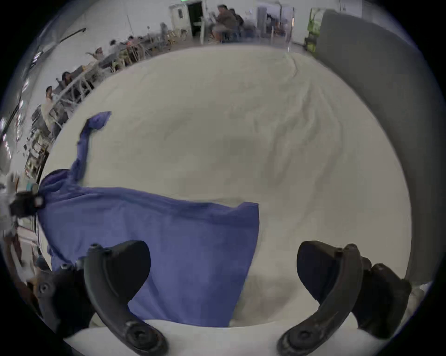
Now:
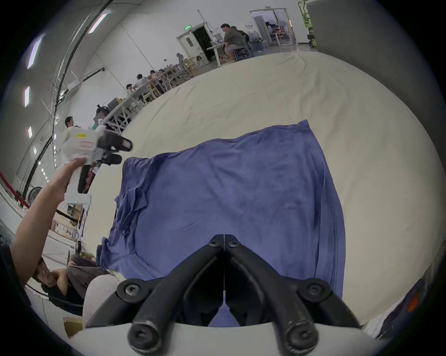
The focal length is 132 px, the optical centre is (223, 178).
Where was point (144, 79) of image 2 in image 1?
[118, 45]
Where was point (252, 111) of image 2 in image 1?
[195, 139]
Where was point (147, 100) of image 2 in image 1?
[116, 68]
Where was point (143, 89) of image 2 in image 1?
[113, 57]
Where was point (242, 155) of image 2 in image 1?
[162, 231]
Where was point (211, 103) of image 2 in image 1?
[153, 104]
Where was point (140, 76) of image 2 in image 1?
[114, 42]
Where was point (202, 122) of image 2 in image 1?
[132, 138]
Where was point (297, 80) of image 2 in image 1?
[281, 91]
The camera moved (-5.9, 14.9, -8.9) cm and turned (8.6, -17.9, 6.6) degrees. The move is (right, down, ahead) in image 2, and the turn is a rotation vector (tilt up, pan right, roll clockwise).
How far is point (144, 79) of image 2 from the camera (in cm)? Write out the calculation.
Match in image 1: (118, 45)
Lens distortion: too large to triangulate
Depth by eye: about 318.8 cm
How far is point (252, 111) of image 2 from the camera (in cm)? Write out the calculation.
Match in image 1: (195, 139)
Lens distortion: too large to triangulate
Depth by eye: about 32.0 cm
